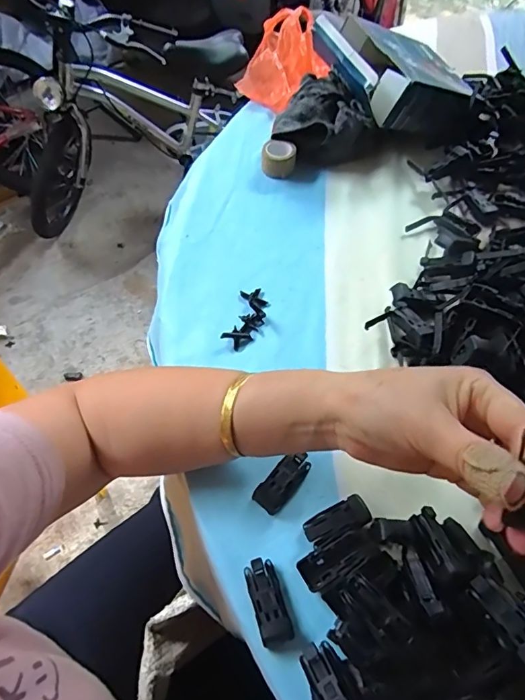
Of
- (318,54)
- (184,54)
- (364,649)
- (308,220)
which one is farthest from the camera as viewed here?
(184,54)

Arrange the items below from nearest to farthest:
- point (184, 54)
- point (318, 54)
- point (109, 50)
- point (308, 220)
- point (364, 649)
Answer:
point (364, 649) → point (308, 220) → point (318, 54) → point (184, 54) → point (109, 50)

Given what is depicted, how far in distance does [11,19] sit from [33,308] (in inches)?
65.44

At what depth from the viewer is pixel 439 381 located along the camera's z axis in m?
0.238

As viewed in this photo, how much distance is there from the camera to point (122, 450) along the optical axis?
0.314 meters

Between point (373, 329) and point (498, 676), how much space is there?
249mm

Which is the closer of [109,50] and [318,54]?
[318,54]

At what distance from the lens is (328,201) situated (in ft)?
1.657

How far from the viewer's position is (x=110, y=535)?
0.604 metres

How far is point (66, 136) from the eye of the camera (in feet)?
4.751

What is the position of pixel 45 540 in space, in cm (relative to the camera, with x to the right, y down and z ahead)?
(-51.0, 44.8, 108.2)

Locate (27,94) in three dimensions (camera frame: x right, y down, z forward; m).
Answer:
(-1.181, -1.284, 2.317)

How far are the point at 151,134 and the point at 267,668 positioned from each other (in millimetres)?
1606

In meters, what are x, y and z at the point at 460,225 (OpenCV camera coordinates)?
(0.198, -0.124, 0.468)

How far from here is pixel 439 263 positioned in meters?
0.437

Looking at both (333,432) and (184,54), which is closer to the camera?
(333,432)

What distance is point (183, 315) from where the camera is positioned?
1.397 ft

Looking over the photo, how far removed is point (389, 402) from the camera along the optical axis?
0.235 metres

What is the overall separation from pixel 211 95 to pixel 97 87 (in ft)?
1.116

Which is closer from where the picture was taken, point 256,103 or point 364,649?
point 364,649

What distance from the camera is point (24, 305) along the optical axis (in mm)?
1508

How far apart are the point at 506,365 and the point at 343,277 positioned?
16.8 cm

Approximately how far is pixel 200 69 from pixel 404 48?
3.300 feet
